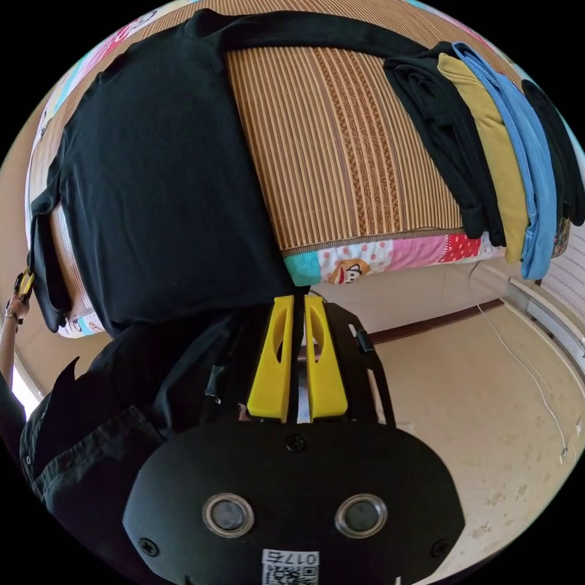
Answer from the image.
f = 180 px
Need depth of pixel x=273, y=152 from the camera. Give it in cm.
22 centimeters

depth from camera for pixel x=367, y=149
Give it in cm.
21 centimeters

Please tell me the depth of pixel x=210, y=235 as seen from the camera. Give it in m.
0.26 meters

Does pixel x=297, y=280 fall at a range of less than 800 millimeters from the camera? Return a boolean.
true

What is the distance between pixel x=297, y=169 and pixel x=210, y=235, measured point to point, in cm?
16 centimeters

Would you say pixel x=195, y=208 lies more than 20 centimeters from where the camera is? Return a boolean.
true

